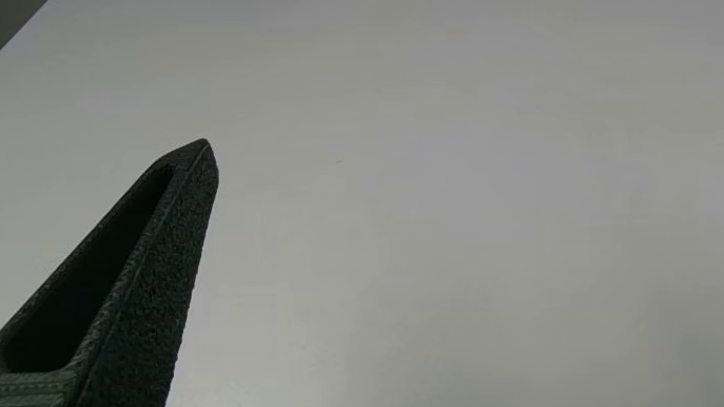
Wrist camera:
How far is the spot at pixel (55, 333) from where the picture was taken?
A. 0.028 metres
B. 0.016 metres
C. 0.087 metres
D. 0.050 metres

C

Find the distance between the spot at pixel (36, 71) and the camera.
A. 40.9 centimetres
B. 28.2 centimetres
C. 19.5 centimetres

A

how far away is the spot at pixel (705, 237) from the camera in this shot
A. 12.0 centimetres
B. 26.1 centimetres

B

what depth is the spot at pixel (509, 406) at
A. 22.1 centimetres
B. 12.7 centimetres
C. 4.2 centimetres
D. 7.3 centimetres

A

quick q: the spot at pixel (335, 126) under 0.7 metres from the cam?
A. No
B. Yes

B

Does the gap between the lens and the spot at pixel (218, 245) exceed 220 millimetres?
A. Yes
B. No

A

